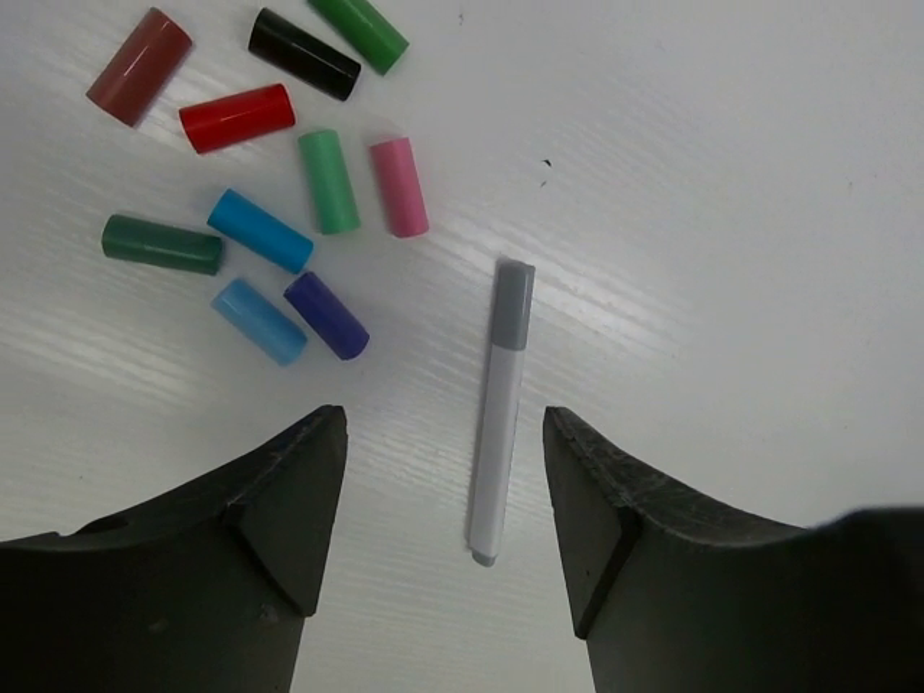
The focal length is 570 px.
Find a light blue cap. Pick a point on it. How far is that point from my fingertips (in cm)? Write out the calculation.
Where the fingertips would meet: pixel (443, 416), depth ~ 14.9 cm
Light blue cap: pixel (236, 217), depth ~ 16.5 cm
Ahead = object depth - fingertip depth = 16.5 - 14.9 = 1.6 cm
Right of the fingertips ~ -6.2 cm
Down from the fingertips ~ -5.7 cm
Total distance = sqrt(ahead**2 + right**2 + down**2) = sqrt(1.6**2 + (-6.2)**2 + (-5.7)**2) = 8.6 cm
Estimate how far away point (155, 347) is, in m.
0.177
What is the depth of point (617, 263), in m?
0.217
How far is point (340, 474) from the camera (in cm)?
14.3
